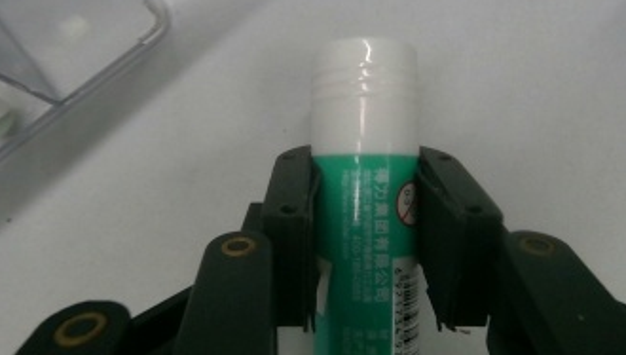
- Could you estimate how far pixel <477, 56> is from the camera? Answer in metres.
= 0.127
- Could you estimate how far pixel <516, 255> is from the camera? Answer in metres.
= 0.066
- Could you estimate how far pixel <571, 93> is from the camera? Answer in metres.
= 0.125
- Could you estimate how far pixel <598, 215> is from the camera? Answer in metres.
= 0.120
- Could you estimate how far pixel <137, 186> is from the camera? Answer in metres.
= 0.122
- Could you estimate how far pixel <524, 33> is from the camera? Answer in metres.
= 0.127
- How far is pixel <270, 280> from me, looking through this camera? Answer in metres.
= 0.061
